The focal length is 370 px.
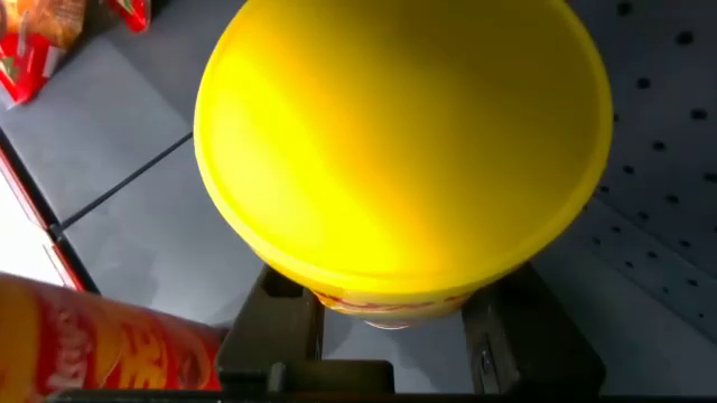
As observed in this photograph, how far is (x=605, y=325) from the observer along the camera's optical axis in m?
0.249

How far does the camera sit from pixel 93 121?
35.3cm

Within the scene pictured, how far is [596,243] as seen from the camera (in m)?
0.264

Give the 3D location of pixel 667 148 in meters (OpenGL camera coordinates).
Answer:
(0.159, 0.029, -0.187)

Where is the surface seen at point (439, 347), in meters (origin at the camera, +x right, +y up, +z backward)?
(0.056, -0.096, -0.247)

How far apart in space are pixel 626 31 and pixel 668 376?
215 millimetres

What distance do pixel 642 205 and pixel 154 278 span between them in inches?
13.21

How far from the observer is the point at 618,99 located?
18.8cm

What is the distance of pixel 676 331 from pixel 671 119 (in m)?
0.158

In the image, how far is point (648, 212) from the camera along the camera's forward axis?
21.8cm

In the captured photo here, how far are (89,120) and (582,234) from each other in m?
0.445

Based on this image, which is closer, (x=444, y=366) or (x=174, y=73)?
(x=444, y=366)

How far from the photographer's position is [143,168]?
329 millimetres

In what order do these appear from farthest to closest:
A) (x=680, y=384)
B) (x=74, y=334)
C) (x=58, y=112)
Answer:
(x=58, y=112) → (x=680, y=384) → (x=74, y=334)

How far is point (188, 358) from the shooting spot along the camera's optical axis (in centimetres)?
17.6

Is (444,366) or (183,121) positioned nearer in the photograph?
(444,366)

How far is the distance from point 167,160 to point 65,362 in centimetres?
24.6

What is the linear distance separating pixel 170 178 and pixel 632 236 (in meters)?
0.353

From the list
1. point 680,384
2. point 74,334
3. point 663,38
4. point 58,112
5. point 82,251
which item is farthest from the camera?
point 58,112

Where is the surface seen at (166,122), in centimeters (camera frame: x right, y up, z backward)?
(-18.0, 7.9, -34.8)

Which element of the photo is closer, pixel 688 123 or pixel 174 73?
pixel 688 123

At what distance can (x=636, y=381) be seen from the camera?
0.234 m

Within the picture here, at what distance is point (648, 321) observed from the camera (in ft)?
0.819
